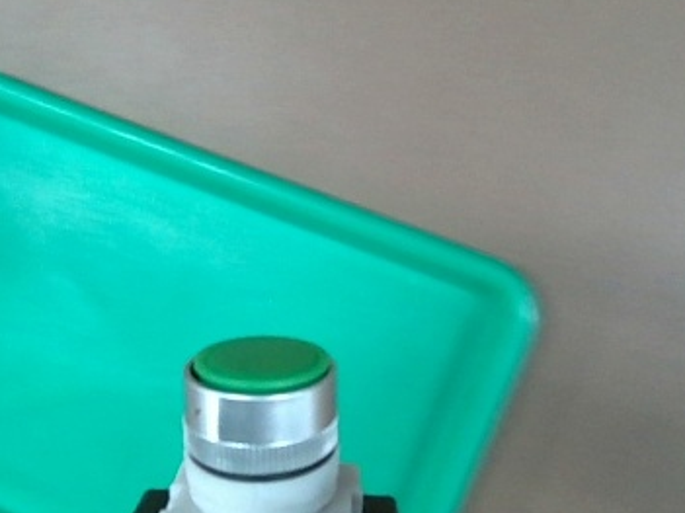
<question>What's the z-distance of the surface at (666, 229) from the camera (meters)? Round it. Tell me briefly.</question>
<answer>Approximately 0.38 meters.</answer>
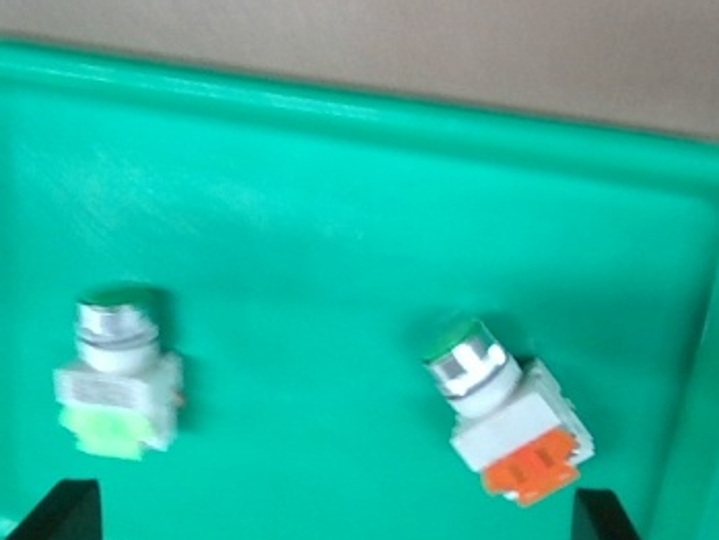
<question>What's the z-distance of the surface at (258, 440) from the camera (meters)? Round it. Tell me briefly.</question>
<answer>Approximately 0.34 meters.</answer>
